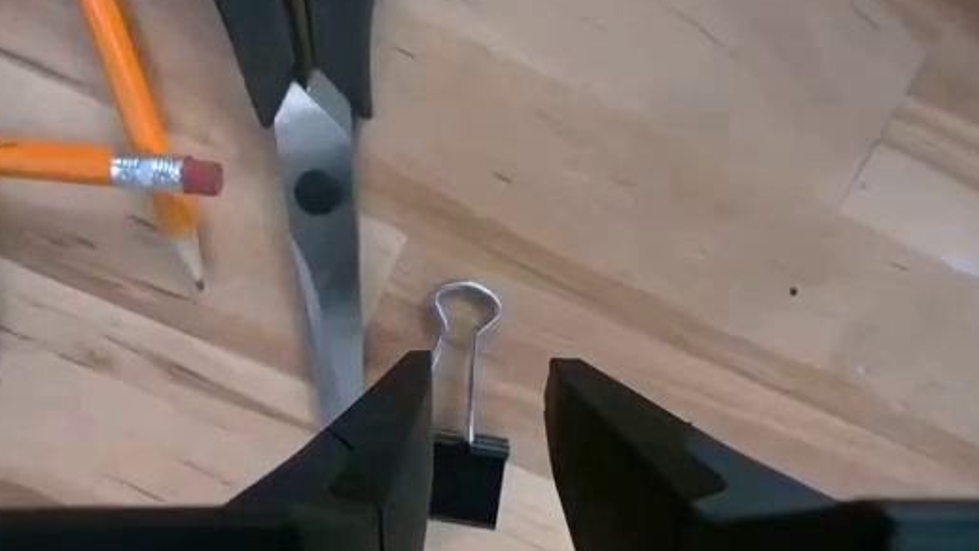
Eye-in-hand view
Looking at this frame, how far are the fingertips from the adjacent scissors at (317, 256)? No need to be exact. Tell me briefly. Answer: About 5 cm.
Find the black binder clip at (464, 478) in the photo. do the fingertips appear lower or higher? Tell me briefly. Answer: In the photo, the fingertips appear higher than the black binder clip at (464, 478).
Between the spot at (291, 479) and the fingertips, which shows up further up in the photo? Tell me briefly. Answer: In the photo, the fingertips appear further up.
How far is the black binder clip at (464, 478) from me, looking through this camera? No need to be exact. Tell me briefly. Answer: Estimated at 15 cm.
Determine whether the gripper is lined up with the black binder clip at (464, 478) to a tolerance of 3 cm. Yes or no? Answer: no
